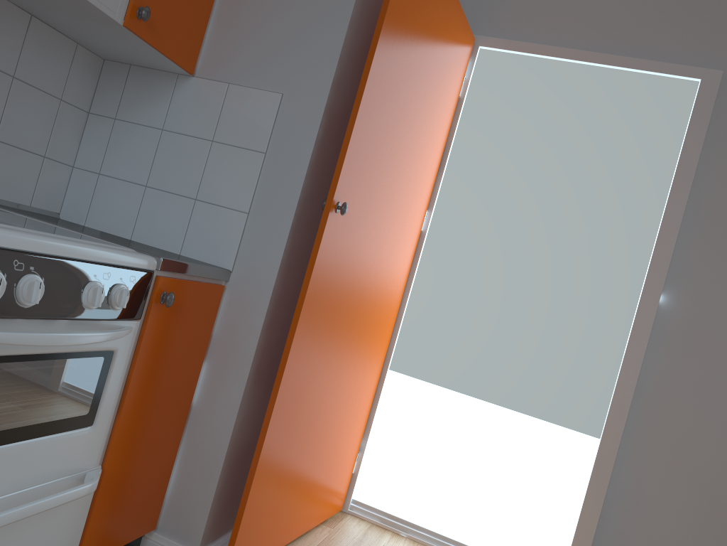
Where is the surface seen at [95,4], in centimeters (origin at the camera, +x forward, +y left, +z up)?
(155, 62, 64)

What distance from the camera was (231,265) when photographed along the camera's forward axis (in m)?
1.87

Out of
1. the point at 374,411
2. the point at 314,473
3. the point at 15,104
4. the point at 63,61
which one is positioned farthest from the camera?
the point at 374,411

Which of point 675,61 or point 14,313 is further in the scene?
point 675,61

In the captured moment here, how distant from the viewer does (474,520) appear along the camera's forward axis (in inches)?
250

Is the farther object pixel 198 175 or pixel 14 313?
pixel 198 175

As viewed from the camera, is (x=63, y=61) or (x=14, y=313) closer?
(x=14, y=313)

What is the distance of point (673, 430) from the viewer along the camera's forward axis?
2300 mm

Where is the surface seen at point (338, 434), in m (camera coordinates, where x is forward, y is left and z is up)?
(2.31, 0.02, -0.62)

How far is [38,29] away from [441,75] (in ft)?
4.43

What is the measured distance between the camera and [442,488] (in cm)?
712

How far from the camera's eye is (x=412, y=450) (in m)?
8.47

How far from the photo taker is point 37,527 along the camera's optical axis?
1365 millimetres

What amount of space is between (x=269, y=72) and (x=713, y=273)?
68.6 inches

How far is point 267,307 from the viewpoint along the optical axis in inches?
72.1

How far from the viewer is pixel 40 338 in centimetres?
116

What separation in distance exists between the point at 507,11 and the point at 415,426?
824cm

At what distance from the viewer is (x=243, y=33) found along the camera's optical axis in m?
1.94

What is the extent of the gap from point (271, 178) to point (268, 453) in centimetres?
81

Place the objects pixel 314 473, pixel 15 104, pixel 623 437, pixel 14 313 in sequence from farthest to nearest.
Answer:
pixel 623 437 > pixel 314 473 > pixel 15 104 > pixel 14 313

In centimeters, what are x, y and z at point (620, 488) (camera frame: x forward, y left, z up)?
(233, -102, -82)

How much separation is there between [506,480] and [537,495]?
43 cm

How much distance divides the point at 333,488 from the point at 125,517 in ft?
3.05
